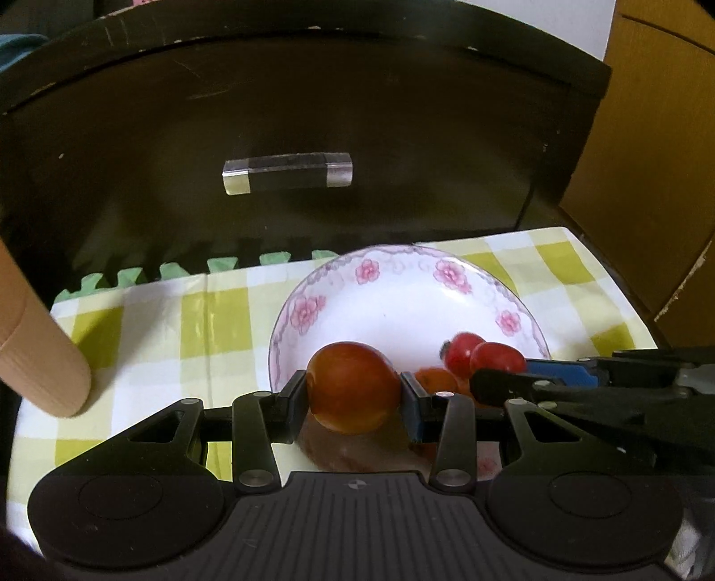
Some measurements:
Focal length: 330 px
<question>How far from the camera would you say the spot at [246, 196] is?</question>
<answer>Approximately 23.5 centimetres.</answer>
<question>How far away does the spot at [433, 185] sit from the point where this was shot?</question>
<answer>It's about 26.0 centimetres away.</answer>
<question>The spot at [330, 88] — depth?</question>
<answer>I'd estimate 18.5 centimetres.</answer>
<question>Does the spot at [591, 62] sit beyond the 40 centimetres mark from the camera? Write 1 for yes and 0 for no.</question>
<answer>0</answer>
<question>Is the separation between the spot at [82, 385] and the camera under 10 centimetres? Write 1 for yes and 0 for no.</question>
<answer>0</answer>
